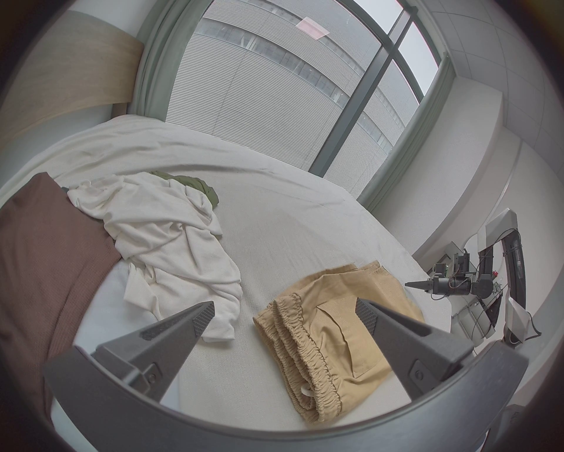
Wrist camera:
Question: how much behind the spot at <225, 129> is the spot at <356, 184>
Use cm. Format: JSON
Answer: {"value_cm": 64.3}

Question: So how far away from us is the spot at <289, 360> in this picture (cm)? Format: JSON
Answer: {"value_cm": 13.8}

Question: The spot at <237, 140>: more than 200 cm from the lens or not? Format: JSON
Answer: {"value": false}

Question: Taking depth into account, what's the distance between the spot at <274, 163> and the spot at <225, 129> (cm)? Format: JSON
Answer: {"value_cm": 47.7}

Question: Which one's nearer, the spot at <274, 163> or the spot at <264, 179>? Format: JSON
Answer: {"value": "spot at <264, 179>"}

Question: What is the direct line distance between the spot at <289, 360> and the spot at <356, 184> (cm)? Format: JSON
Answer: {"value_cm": 178.5}

